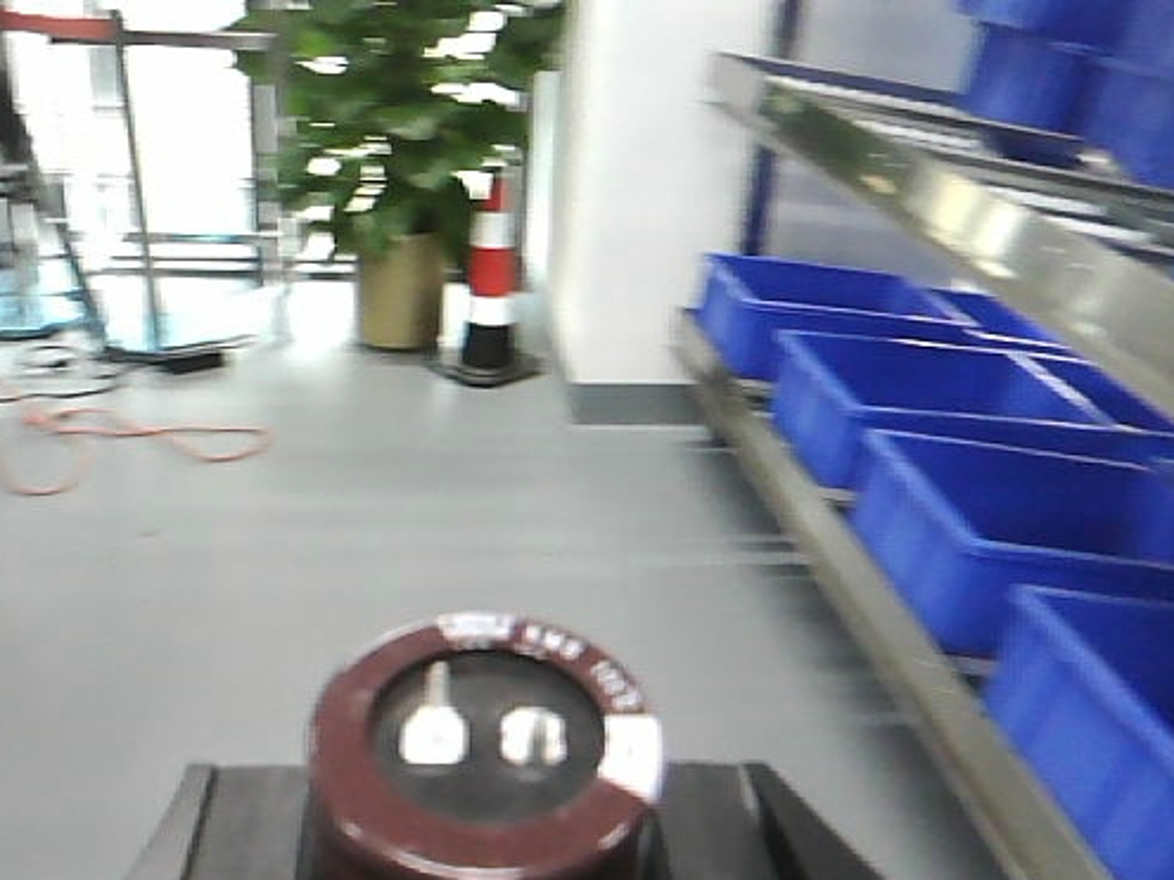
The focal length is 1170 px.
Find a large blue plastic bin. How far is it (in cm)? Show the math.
Pixel: (743, 309)
Endpoints: (698, 311), (959, 340)
Apparent span = sqrt((959 - 698)^2 + (340 - 311)^2) = 263 px
True span: about 49.7 cm
Depth = focal length * true span / apparent span = 1170 * 49.7 / 263 = 221.1 cm
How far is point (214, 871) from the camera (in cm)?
10.4
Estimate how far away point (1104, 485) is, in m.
1.716
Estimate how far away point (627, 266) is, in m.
2.600
